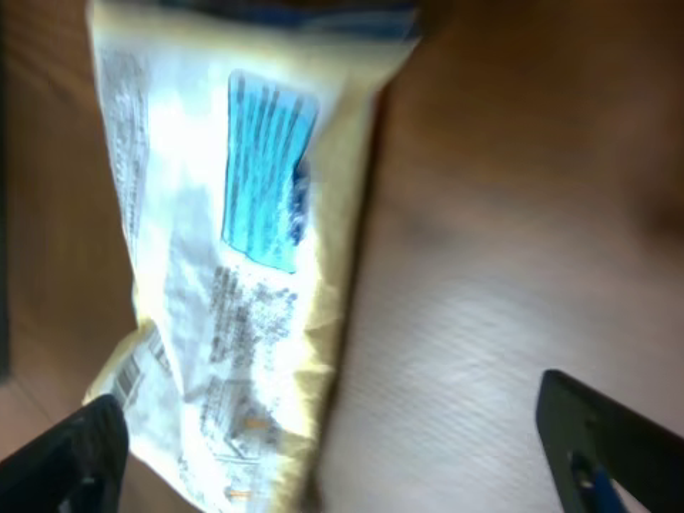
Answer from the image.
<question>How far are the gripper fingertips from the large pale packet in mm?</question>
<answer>about 93 millimetres</answer>
